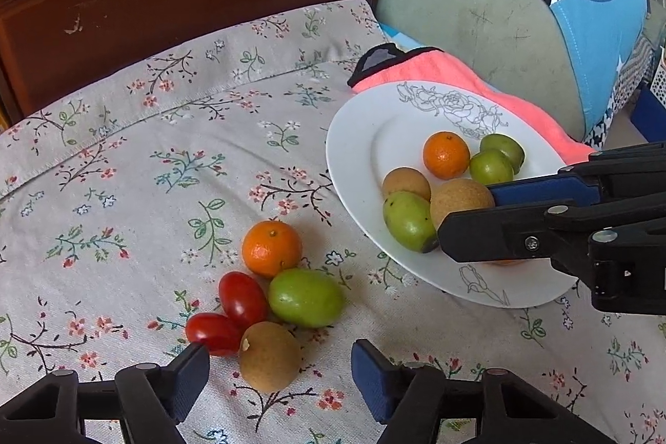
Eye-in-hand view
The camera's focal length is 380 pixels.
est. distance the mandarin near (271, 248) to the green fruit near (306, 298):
3.1 centimetres
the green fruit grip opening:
3.6 centimetres
